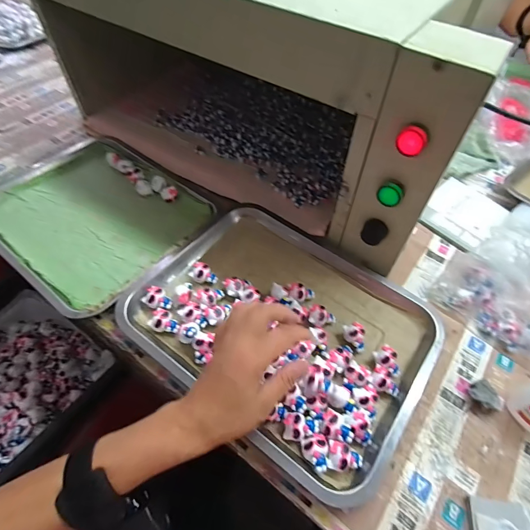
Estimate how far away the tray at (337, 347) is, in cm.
42.3
